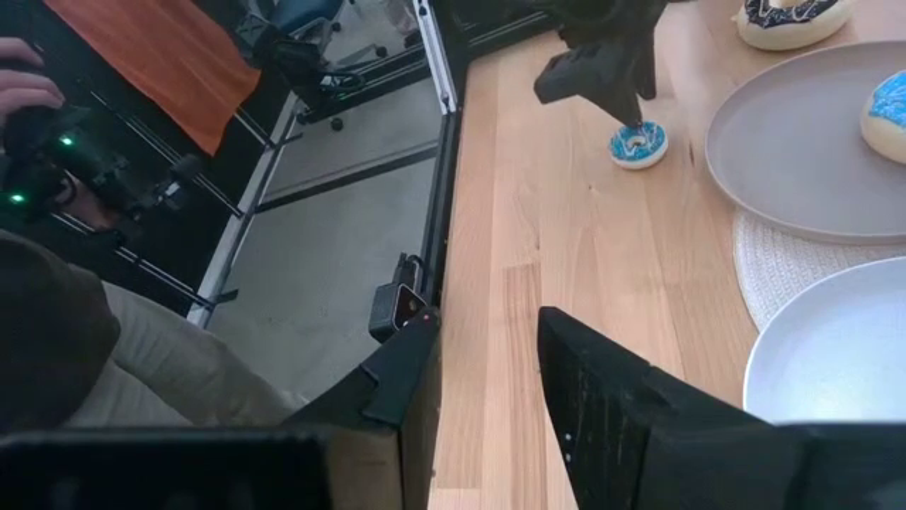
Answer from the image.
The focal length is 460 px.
Does the grey plate seen at x=797, y=169 come before or after the image centre in a left-to-right scan?
A. before
B. after
-> B.
If the hand sits mid-frame, which side of it, left or right, has more room to spare because of the white plate seen at x=826, y=370?
A. left
B. right
-> A.
The white plate seen at x=826, y=370 would end up on which side, right or left, if the picture were turned through 180°?
A. right
B. left
-> B.
